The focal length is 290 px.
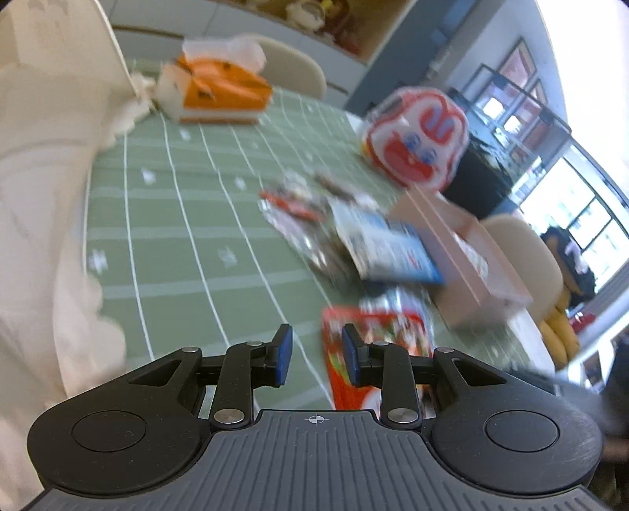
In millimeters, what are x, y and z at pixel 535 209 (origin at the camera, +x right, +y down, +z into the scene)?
(3026, -695, 3189)

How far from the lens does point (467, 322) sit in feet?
1.026

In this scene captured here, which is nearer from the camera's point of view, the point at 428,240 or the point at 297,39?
the point at 428,240

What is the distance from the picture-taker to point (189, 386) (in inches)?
2.90

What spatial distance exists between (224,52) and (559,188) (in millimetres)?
4414

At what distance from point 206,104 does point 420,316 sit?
1.179ft

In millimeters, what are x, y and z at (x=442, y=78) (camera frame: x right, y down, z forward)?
(1072, -1538, 1981)

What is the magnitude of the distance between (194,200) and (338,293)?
0.508ft

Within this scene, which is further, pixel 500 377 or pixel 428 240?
pixel 428 240

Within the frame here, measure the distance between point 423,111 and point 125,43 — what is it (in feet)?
3.648

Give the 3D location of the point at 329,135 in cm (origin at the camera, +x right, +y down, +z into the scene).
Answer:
(2.9, -25.8, 57.1)

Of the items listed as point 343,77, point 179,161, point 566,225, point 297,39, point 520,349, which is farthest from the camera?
point 566,225

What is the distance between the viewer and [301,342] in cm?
20.7

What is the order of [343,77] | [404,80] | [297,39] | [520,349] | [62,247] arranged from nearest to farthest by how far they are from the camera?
[62,247], [520,349], [297,39], [343,77], [404,80]

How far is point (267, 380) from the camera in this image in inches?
3.72

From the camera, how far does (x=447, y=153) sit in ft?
1.750

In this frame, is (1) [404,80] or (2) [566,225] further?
(2) [566,225]

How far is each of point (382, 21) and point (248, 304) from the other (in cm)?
166.6

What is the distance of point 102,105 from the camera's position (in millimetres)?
254

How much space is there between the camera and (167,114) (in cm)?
32.1

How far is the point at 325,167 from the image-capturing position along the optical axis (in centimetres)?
44.9

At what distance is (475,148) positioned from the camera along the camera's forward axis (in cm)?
196.1

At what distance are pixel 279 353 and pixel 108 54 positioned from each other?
390mm
